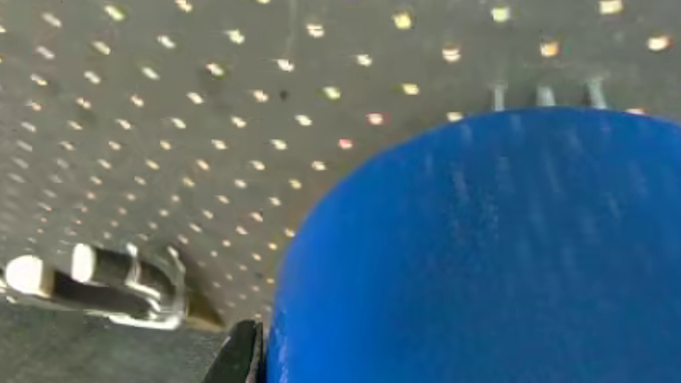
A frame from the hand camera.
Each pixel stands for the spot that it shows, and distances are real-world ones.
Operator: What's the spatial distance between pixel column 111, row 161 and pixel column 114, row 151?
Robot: 1.0cm
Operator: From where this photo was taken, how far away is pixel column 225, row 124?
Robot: 19.8cm
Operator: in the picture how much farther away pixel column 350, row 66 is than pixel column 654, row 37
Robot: 2.3cm
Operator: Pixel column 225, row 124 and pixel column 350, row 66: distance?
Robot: 5.9cm
